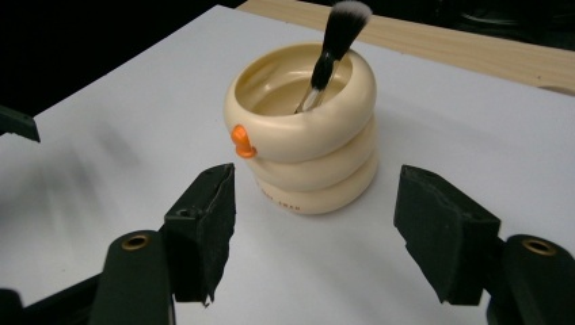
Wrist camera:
the cup grasp width: 98 mm.
the makeup brush depth (from camera): 173 mm.
measured distance the makeup brush at pixel <350, 14> to the cup at pixel <308, 150>: 85 mm.
